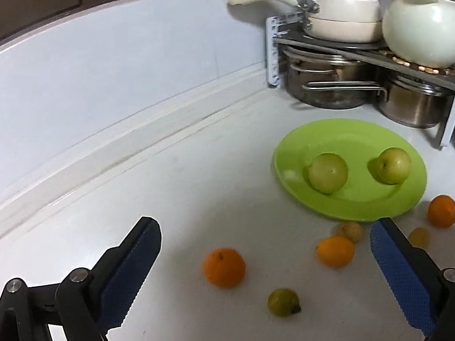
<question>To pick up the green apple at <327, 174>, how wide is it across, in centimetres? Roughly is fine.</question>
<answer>It's about 5 cm across.</answer>
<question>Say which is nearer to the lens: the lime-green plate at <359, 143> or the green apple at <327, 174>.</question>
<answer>The green apple is closer to the camera.</answer>
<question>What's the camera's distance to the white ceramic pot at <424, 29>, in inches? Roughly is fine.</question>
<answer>The camera is 13 in from the white ceramic pot at <424, 29>.</answer>
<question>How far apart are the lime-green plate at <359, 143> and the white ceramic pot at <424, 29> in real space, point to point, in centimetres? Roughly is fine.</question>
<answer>21 cm</answer>
